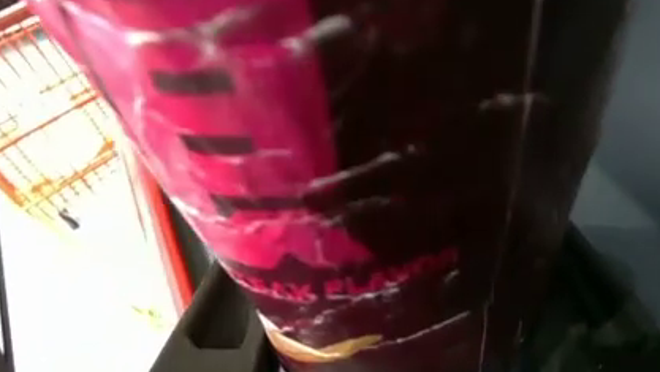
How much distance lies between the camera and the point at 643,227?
0.527ft

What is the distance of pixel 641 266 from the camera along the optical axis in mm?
154

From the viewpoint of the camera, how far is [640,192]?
16.8cm

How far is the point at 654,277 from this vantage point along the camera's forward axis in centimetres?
15.1

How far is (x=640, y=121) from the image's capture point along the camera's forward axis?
18.5 cm
